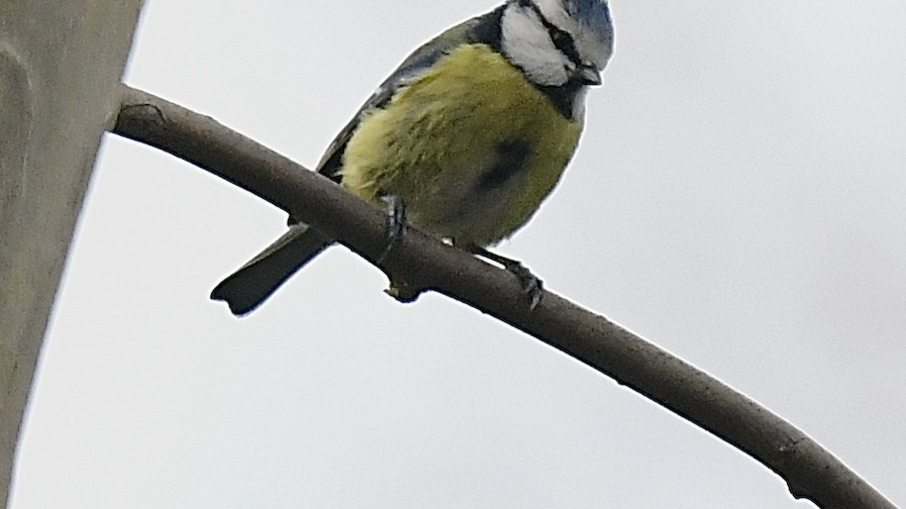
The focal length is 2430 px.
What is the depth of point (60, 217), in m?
0.318
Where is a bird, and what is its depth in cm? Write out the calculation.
Position in the image: (462, 133)
Edge pixels: (232, 312), (607, 14)
Span in pixels = sqrt((607 - 232)^2 + (312 - 14)^2) = 479 px
Real span: about 10.3 cm
Depth = focal length * real span / span in pixels = 2430 * 10.3 / 479 = 52.3 cm
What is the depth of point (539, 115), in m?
0.522
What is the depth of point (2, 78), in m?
0.309
